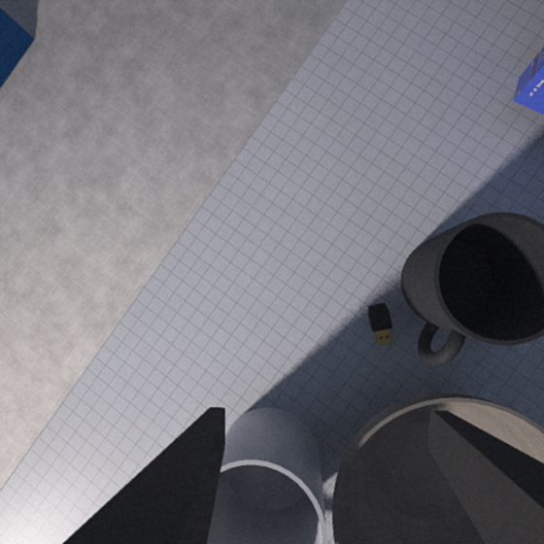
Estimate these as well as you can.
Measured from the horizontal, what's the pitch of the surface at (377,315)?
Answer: 1°
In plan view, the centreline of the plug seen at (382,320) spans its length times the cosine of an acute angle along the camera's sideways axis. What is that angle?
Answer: 79°
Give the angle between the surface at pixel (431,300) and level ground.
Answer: 90°
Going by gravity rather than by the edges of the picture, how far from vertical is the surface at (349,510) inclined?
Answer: 30°
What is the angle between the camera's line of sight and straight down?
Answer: 6°
